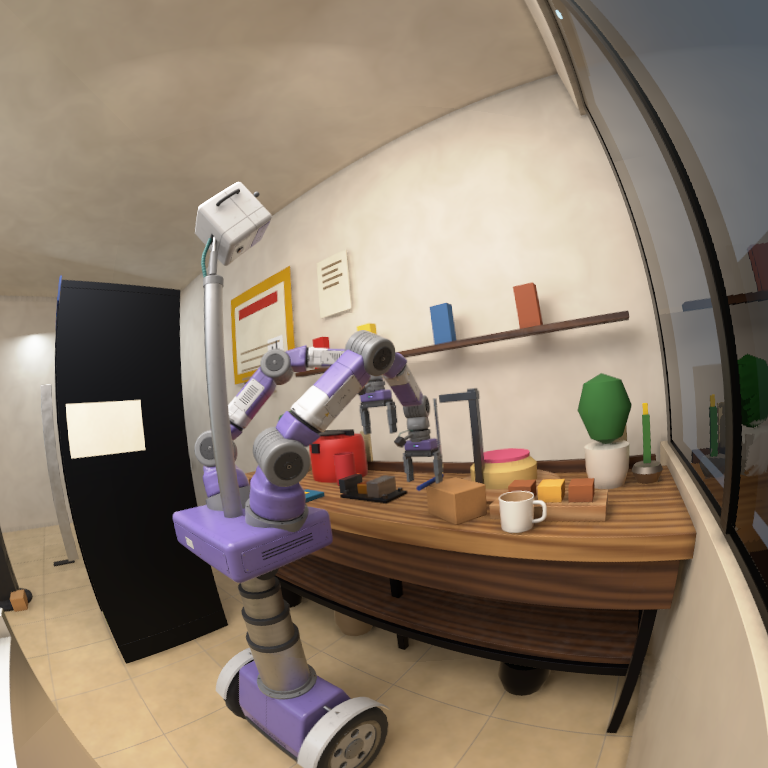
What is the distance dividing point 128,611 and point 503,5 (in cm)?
346.4

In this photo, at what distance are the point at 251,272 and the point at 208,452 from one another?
8.575 ft

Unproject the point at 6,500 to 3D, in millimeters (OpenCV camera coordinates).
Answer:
(-4668, 1441, 2404)

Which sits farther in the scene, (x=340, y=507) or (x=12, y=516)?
(x=12, y=516)

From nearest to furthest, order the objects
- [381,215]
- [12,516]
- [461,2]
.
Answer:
[461,2] < [381,215] < [12,516]

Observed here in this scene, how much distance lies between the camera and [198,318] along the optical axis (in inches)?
152.01

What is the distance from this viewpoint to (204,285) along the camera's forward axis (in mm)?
831

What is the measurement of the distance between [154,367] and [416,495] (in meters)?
1.404

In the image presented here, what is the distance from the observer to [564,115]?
4.512 feet

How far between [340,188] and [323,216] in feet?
0.837

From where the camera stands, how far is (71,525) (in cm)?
300.5

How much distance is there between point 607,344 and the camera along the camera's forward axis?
140.1 cm

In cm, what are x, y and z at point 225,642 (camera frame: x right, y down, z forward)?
(-85.7, 139.8, 142.7)

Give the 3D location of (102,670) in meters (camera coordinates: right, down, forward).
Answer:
(-1.413, 1.438, 0.946)

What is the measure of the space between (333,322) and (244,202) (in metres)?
1.605

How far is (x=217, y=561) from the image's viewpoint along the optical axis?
65.9 centimetres

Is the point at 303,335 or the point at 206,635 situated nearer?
the point at 206,635

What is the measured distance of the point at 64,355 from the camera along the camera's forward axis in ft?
3.788

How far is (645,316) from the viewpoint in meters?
1.279

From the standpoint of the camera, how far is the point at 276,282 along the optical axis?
9.185 feet

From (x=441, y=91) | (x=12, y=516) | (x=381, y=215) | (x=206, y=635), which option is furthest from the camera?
(x=12, y=516)

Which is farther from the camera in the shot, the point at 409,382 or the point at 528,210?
the point at 528,210

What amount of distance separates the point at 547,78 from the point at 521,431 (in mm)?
2080
